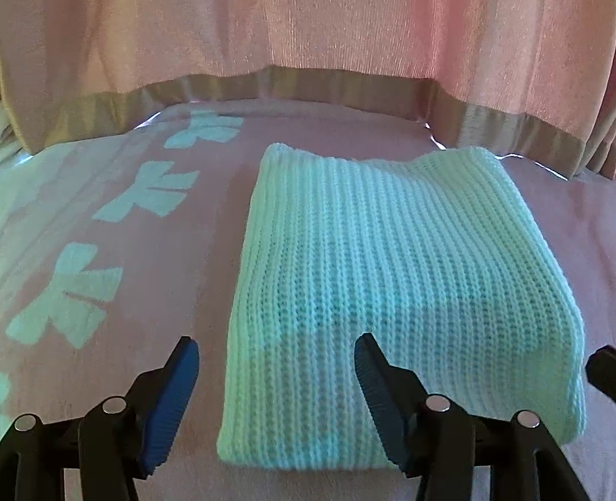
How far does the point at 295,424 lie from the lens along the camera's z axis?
128mm

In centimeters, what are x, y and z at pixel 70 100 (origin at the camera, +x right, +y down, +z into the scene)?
(-32.9, -21.7, 33.6)

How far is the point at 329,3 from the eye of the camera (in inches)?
12.46

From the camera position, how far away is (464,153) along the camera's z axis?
0.246m

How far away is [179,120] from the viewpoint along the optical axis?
0.420 meters

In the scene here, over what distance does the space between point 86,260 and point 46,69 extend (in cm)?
30.0

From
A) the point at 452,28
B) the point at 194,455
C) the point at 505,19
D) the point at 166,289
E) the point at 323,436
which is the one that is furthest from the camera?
the point at 452,28

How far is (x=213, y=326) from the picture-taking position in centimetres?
21.0

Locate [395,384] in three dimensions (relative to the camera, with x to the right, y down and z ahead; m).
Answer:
(0.026, 0.039, 0.088)

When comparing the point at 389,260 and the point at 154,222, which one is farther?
the point at 154,222

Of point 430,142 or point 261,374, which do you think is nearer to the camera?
point 261,374

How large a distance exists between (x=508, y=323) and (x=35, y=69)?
0.554 meters

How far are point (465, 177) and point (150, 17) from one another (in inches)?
15.32

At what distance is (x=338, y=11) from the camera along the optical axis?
12.79 inches

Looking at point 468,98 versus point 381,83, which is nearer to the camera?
point 468,98

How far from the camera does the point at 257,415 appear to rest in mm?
132

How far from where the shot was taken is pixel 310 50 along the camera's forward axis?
36.8 centimetres

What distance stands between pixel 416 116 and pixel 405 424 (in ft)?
1.519

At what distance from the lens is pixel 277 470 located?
5.79 inches

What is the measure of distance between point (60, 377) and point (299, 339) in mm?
171

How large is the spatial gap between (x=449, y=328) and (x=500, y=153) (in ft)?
1.227

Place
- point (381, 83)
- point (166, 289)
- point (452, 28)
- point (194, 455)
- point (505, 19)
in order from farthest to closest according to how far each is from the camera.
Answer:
point (381, 83) > point (452, 28) > point (505, 19) > point (166, 289) > point (194, 455)

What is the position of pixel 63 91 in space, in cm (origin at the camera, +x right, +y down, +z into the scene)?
(-33.5, -22.8, 32.1)
